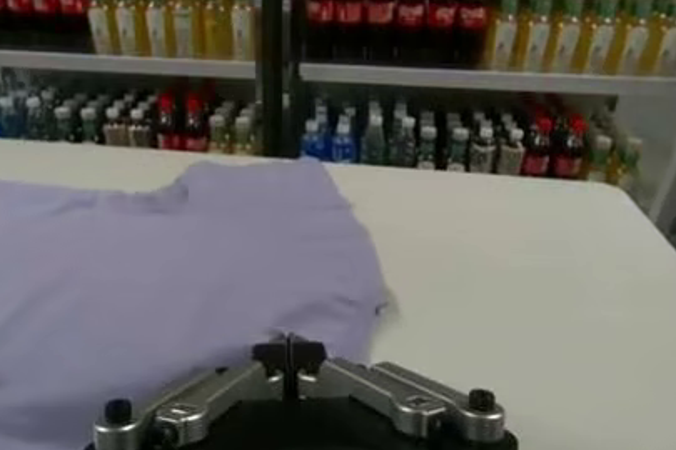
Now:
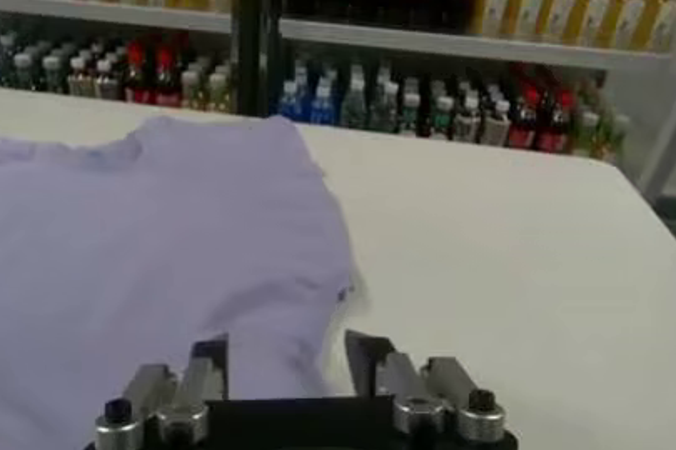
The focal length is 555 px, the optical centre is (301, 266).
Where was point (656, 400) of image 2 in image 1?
[658, 394]
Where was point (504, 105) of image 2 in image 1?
[518, 133]
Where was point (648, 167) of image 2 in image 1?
[663, 187]
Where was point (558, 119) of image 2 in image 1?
[571, 143]
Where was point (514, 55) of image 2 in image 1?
[525, 86]
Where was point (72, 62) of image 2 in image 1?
[107, 112]
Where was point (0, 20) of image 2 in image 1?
[40, 77]
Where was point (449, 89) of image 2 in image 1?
[464, 120]
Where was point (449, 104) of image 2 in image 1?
[465, 134]
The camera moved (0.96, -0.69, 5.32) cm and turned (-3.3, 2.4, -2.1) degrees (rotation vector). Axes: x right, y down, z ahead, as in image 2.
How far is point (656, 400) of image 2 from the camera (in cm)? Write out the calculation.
Same point in image 1: (658, 394)
Lens distortion: small
With the camera's turn undone = (658, 394) rotated by (3.3, -2.4, 2.1) degrees = (618, 370)
Shift in x = 618 − 656 = -38 px
Pixels from centre = 618 − 301 = 317 px
Depth = (focal length × move right − pixels from centre × move ahead) / shift = (555 × 0.96 − 317 × 5.32) / (-38) = (532.8 − 1686.44) / (-38) = -1153.64 / (-38) = 30.4 cm
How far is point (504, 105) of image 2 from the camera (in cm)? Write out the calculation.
Same point in image 1: (518, 133)
Lens distortion: small
With the camera's turn undone = (518, 133) rotated by (3.3, -2.4, 2.1) degrees = (500, 109)
Shift in x = 500 − 504 = -4 px, too small to triangulate
Depth by eye ≈ 133.5 cm
